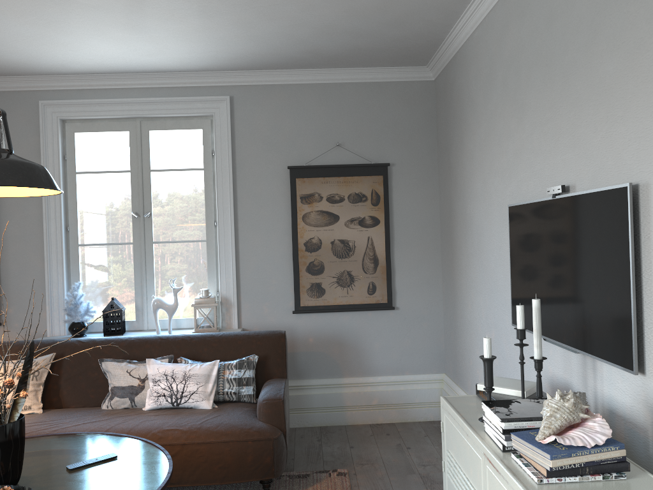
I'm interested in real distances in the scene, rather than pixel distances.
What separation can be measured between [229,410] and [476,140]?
7.21ft

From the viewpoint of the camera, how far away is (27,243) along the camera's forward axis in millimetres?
4308

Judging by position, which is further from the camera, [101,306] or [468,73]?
[101,306]

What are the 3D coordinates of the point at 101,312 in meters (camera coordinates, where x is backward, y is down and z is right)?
(-4.37, 0.55, -1.74)

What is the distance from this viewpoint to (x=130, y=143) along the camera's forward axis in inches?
172

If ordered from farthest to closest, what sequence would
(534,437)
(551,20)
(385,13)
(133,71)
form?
1. (133,71)
2. (385,13)
3. (551,20)
4. (534,437)

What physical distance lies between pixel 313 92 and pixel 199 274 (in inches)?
65.6

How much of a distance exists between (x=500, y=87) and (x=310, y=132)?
1749 millimetres

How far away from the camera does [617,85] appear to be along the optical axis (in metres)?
1.90

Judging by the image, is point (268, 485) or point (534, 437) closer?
point (534, 437)

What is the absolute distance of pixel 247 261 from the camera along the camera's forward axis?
4.37 metres

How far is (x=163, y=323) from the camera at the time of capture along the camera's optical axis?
173 inches

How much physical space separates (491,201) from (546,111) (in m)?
0.83

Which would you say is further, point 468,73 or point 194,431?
point 468,73

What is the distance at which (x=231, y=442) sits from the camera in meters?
3.05

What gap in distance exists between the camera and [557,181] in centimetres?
237

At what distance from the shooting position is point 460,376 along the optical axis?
399 centimetres

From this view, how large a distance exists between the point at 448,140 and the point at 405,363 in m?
1.73

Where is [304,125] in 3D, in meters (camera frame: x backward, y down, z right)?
(-4.39, -0.90, -0.17)

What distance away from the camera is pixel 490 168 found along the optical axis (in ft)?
10.5

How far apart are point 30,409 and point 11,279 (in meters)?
1.27

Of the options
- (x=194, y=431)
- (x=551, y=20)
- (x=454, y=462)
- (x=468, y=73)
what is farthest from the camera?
(x=468, y=73)

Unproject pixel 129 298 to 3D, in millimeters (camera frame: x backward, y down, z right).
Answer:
(-4380, 446, -1529)
